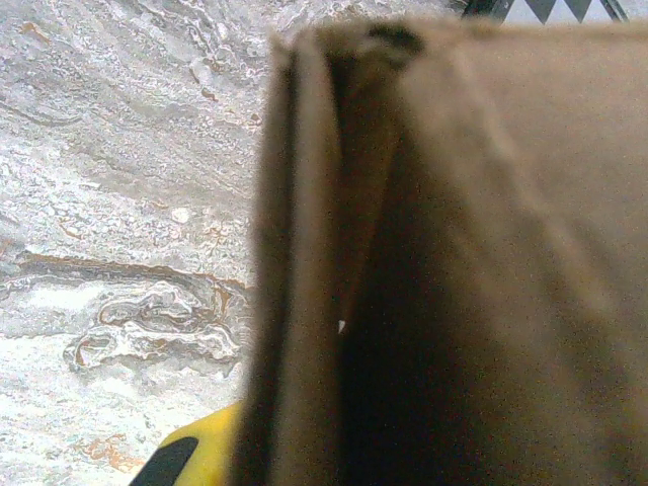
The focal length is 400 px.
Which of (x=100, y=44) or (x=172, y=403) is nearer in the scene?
(x=100, y=44)

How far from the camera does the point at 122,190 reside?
0.24 m

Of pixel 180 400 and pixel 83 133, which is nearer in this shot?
pixel 83 133

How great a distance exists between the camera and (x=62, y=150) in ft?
0.75

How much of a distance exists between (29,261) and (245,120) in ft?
0.52

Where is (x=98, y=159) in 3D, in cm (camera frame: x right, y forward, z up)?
(-13.9, 23.7, 5.1)

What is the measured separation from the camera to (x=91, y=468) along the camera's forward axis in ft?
0.80

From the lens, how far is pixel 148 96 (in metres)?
0.25

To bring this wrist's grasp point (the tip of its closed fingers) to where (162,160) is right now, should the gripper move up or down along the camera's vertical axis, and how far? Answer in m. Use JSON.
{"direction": "up", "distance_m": 0.088}

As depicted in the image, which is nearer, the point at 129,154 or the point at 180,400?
the point at 129,154

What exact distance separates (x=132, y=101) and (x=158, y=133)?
0.02m

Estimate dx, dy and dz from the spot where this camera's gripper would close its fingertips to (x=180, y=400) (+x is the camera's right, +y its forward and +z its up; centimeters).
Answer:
(-10.1, 17.3, -7.1)

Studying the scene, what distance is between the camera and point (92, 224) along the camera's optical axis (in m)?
0.24

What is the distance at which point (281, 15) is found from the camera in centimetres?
28.5

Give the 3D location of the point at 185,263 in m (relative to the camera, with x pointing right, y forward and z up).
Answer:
(-0.095, 0.264, -0.013)

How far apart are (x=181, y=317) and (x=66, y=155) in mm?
120

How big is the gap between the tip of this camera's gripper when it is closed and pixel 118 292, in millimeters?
202

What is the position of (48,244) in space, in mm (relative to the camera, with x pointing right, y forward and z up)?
(-163, 228, -1)

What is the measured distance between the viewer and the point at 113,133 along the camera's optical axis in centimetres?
24.0

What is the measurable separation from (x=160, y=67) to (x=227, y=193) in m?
0.09

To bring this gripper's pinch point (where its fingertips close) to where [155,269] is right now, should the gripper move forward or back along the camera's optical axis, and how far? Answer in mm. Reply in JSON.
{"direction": "forward", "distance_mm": 162}

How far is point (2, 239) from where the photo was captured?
0.22 m

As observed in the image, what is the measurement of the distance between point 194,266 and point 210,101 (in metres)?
0.11

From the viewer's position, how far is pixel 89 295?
0.783 feet

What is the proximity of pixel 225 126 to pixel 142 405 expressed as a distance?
0.19 metres
